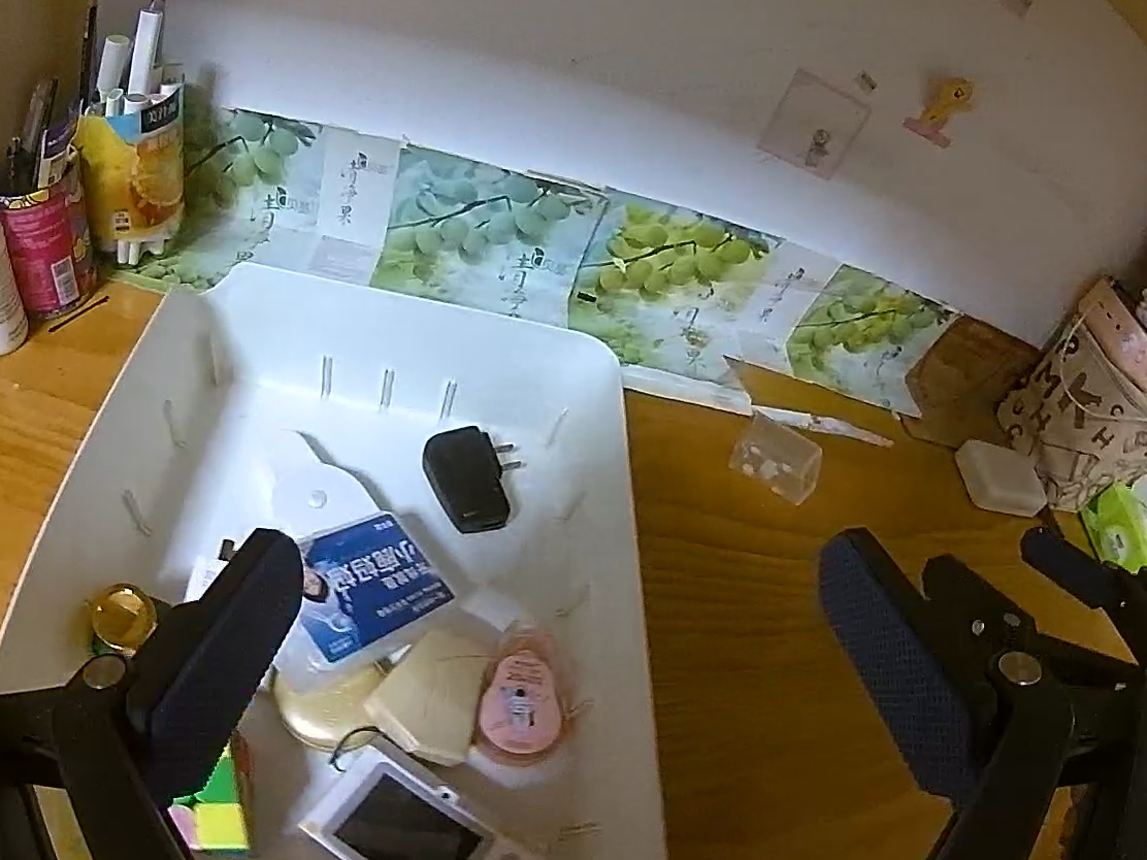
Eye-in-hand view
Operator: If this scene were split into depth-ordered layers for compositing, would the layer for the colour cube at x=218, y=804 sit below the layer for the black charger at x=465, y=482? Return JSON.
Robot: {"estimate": "no"}
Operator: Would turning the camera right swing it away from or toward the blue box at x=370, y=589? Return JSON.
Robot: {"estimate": "away from"}
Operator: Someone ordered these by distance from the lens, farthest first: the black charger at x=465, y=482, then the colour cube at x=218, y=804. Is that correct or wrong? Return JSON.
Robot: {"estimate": "correct"}
